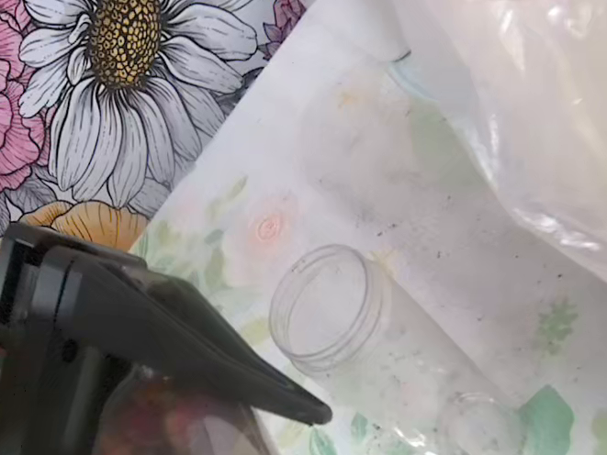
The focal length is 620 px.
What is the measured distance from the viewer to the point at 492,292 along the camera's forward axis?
423 millimetres

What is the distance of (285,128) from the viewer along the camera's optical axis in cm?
63.9

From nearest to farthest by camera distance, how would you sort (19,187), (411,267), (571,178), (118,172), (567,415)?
(571,178)
(567,415)
(411,267)
(19,187)
(118,172)

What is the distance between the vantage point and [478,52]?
16.3 centimetres

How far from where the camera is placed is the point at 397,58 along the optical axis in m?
0.59

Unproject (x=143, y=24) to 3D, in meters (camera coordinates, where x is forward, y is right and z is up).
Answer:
(0.671, -0.171, 0.191)

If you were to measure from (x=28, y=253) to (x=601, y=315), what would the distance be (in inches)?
12.79

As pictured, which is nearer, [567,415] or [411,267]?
[567,415]

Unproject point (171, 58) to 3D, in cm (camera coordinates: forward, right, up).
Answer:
(69.6, -14.8, 16.5)

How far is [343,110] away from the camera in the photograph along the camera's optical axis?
600mm

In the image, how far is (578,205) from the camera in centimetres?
17.0

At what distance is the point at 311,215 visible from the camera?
558 millimetres

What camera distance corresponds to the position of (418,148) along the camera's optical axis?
1.720 ft

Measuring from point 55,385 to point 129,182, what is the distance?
22.73 inches

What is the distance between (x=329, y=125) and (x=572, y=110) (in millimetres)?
453

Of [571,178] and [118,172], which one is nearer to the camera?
[571,178]

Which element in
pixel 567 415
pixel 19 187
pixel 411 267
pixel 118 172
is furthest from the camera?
pixel 118 172

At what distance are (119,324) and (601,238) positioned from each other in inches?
5.03

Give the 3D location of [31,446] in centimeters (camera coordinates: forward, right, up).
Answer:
(16.2, -7.9, -5.9)

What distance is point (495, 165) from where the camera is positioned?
19.5 centimetres

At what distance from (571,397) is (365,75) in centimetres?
33.9

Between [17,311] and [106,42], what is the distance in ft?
1.77

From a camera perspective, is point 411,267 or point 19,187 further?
point 19,187
